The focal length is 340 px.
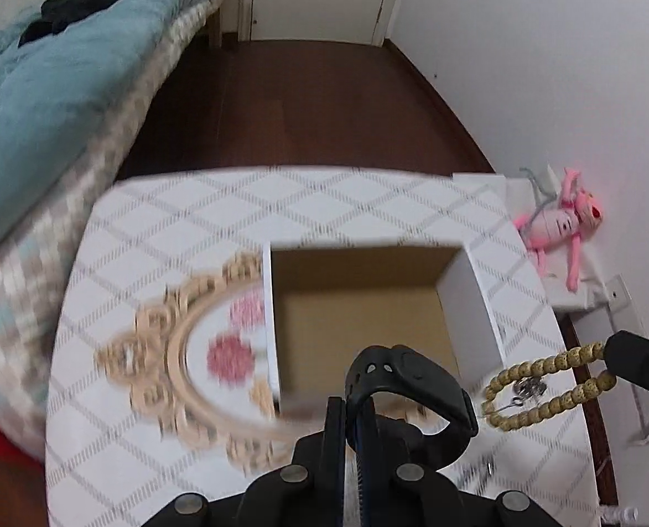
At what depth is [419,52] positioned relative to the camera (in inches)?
59.83

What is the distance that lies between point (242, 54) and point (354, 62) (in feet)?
2.027

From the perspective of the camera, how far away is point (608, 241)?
2.072 ft

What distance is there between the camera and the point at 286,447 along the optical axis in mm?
234

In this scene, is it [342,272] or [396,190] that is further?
[396,190]

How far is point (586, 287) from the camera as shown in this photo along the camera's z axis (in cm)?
68.3

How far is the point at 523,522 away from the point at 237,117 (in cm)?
137.3

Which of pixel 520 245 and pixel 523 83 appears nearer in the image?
pixel 520 245

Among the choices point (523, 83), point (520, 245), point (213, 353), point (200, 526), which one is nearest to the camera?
point (200, 526)

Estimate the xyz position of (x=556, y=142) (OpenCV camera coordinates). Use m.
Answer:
(0.653, -0.383, 0.773)

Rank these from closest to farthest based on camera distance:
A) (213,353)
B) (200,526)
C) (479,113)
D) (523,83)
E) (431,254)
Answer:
(200,526) → (213,353) → (431,254) → (523,83) → (479,113)

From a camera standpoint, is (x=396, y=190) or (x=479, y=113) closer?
(x=396, y=190)

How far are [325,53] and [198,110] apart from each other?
91.8 cm

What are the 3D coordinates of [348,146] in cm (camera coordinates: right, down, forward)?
(8.0, -42.2, 117.2)

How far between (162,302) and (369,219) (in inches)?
9.21

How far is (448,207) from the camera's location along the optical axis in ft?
1.348

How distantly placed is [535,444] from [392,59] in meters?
2.128

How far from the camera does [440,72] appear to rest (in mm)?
1360

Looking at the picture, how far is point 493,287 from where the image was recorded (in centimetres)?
34.8

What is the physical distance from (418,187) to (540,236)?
20.06 inches

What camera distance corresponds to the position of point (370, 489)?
2.85 inches

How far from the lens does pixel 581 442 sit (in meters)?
0.250

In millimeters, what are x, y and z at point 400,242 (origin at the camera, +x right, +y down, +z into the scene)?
(62, -18, 274)
